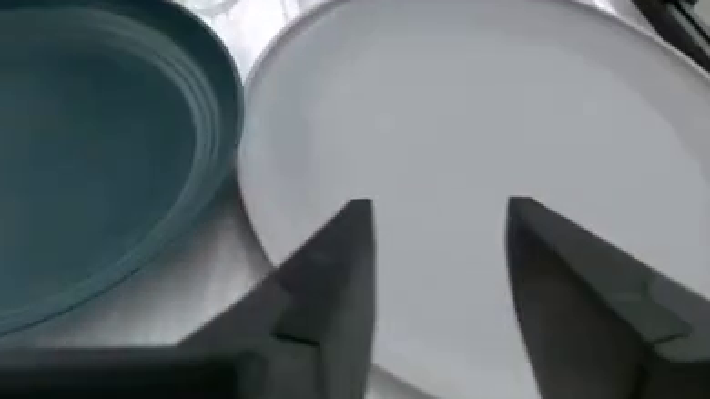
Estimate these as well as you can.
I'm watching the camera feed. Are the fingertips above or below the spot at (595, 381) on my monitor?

In the photo, the fingertips are above the spot at (595, 381).

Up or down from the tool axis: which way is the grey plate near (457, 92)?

In gripper coordinates, pointing straight at the grey plate near (457, 92) requires the gripper to move down.

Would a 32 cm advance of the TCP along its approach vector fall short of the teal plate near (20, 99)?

Nope

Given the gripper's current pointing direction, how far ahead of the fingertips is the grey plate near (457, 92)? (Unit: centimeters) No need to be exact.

Approximately 20 cm.

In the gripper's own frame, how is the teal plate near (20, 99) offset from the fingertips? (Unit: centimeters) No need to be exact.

Measured from the fingertips in the gripper frame, the teal plate near (20, 99) lies 17 cm left, 2 cm down and 16 cm forward.

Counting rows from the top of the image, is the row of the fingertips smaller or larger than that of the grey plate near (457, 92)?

The row number is larger for the fingertips.

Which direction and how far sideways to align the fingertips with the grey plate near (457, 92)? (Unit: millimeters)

Roughly 32 mm right for the grey plate near (457, 92).

